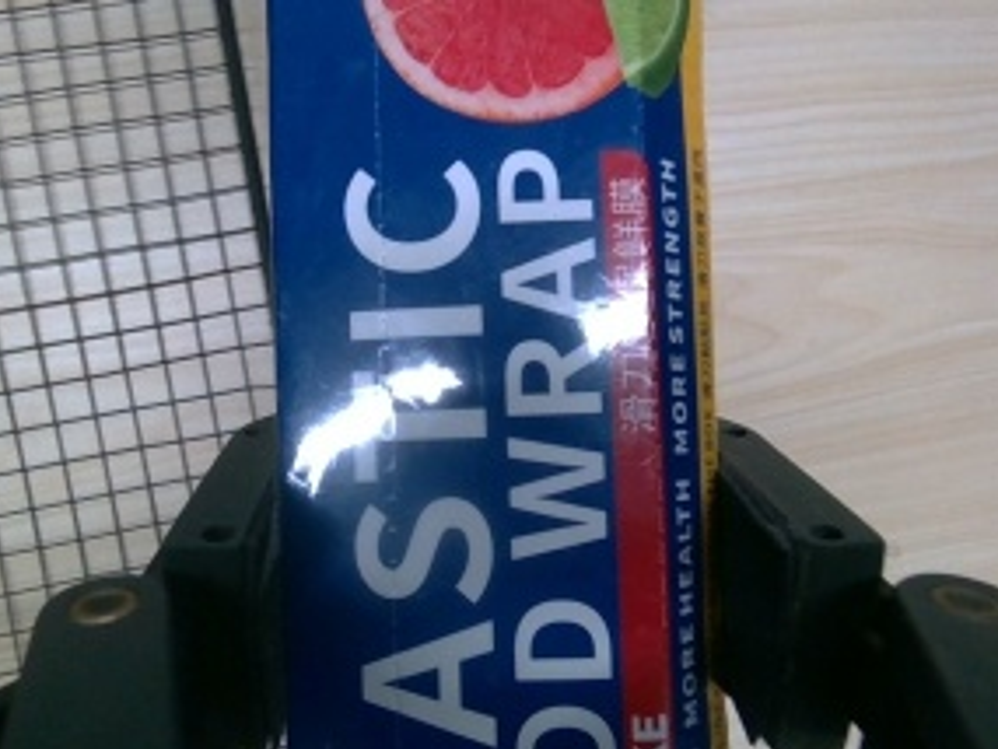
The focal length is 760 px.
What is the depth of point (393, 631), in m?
0.071
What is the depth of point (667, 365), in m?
0.072
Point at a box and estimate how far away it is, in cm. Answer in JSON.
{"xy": [491, 271], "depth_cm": 7.2}
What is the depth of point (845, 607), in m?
0.067
